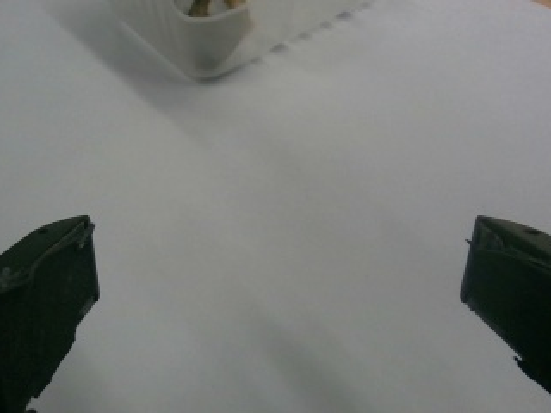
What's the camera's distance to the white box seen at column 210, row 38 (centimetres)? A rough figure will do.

It's roughly 22 cm from the lens.

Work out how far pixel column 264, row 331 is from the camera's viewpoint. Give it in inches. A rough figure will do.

7 in.

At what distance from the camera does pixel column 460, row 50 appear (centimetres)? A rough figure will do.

Pixel column 460, row 50 sits about 30 cm away.

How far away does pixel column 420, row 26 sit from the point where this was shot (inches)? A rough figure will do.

About 12 in from the camera.

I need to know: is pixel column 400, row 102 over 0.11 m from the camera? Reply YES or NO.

YES

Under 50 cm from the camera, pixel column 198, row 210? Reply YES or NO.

YES

